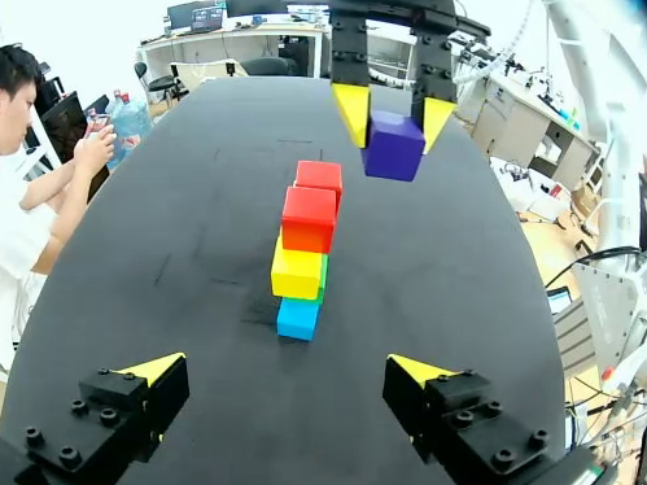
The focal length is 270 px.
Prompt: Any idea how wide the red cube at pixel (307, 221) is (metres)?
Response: About 0.030 meters.

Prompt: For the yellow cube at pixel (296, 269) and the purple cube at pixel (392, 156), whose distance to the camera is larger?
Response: The yellow cube.

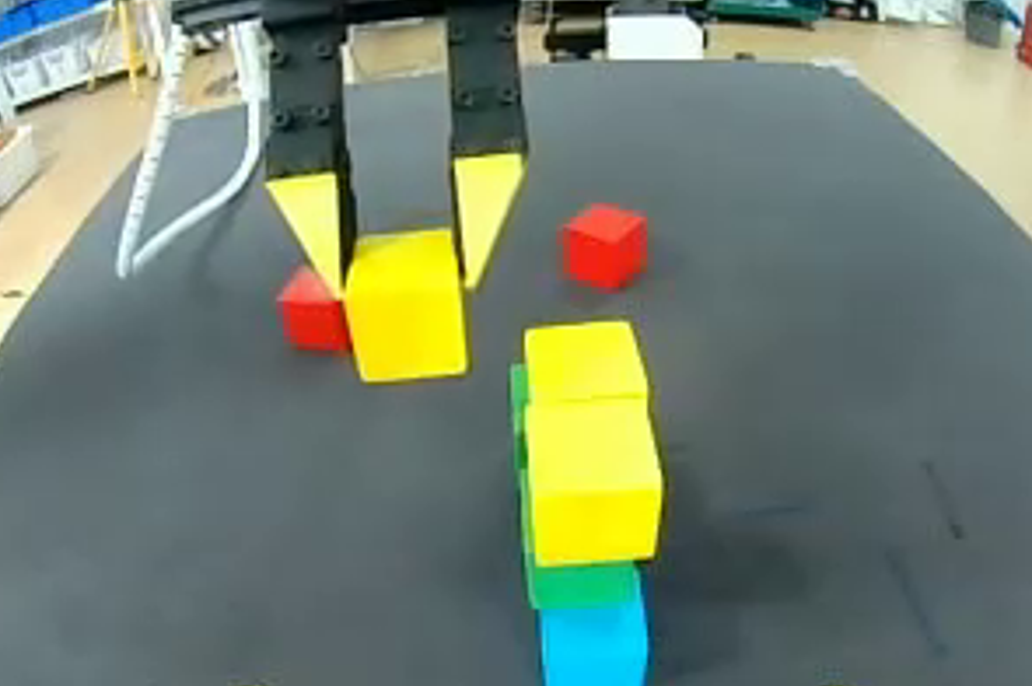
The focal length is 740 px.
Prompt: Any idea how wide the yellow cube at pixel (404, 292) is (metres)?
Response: About 0.031 meters.

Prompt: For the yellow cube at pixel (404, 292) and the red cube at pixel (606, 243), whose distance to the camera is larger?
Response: The red cube.

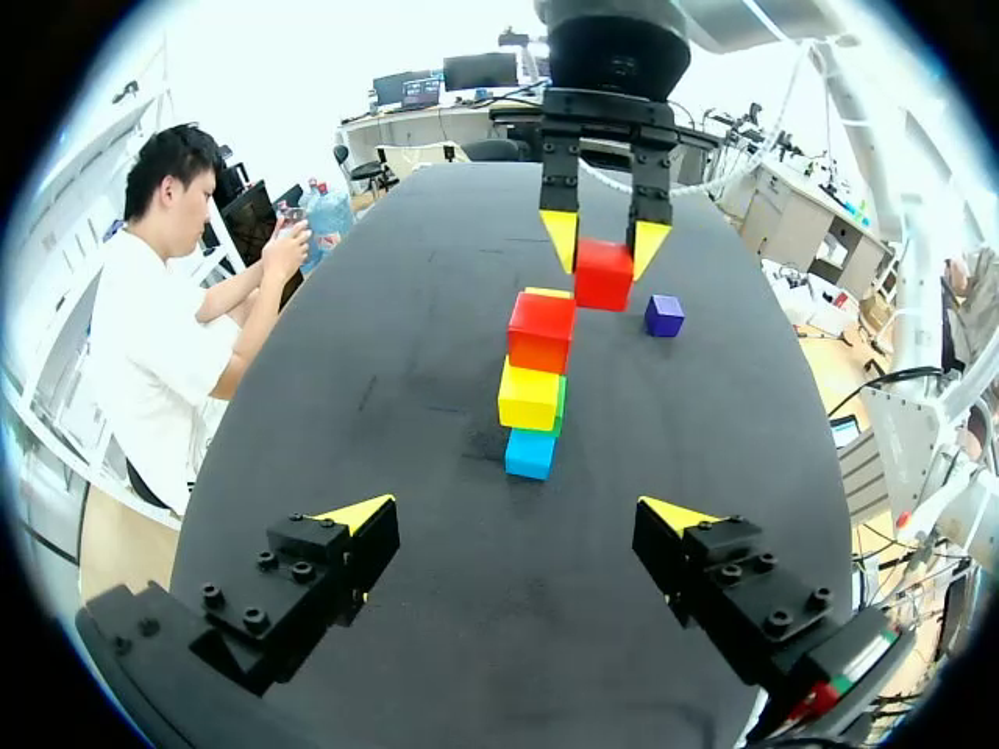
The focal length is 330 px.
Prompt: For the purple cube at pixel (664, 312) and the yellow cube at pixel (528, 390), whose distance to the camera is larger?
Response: The purple cube.

